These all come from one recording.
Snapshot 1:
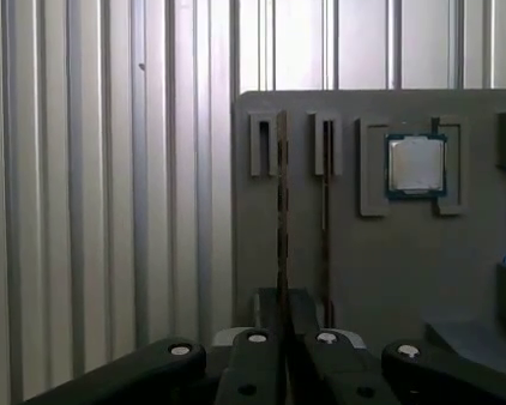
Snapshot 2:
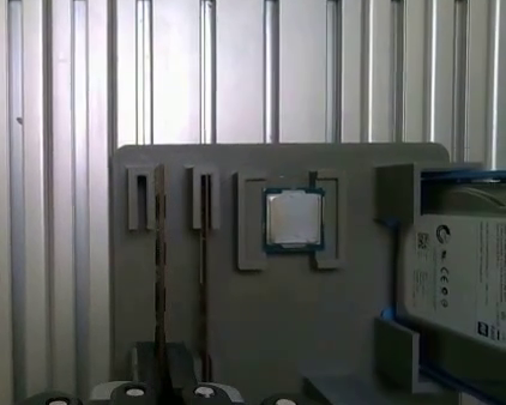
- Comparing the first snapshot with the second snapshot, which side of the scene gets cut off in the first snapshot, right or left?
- right
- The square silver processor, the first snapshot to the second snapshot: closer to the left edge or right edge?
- left edge
